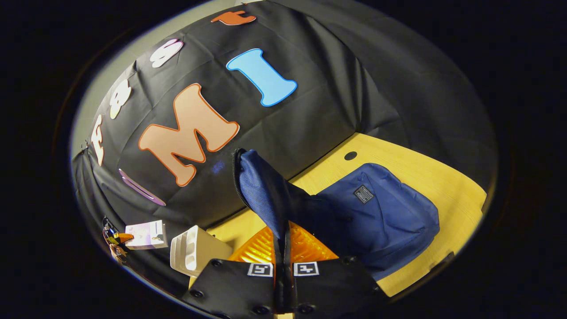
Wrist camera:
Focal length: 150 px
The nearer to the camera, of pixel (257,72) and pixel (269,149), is pixel (257,72).
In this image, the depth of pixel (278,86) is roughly 29.1 cm.
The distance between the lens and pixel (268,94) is 29.6 cm.
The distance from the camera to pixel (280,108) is 31.8 cm.
